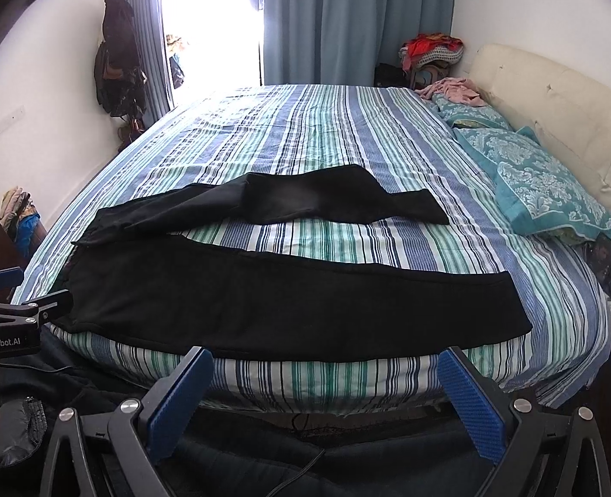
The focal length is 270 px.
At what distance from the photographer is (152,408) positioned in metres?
0.06

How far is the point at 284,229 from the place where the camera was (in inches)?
19.31

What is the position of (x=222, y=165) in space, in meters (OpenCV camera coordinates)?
(-0.236, -0.237, 0.703)

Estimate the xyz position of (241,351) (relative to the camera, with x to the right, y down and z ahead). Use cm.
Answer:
(-8.4, 12.9, 31.1)

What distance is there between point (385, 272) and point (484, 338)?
0.620 feet

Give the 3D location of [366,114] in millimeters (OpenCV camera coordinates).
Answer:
(264, -614, 1071)

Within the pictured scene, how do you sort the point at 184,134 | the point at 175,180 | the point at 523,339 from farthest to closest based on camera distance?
1. the point at 184,134
2. the point at 175,180
3. the point at 523,339

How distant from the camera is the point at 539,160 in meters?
0.55

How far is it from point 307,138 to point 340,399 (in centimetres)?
78.2

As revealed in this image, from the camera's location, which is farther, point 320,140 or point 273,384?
point 320,140

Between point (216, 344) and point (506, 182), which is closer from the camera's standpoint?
point (216, 344)

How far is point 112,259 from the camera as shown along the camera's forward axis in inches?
16.58

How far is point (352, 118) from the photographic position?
1.02 meters

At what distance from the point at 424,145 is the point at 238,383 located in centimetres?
91.3

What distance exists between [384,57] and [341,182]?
2.25m

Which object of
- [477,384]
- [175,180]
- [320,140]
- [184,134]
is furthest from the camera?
[184,134]

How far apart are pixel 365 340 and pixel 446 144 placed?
2.821 ft

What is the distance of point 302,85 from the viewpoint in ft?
4.90

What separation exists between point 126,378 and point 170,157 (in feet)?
2.35

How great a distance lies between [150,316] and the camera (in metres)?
0.34

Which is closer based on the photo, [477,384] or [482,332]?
[477,384]

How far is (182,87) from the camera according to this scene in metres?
2.63

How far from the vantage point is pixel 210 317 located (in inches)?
13.66
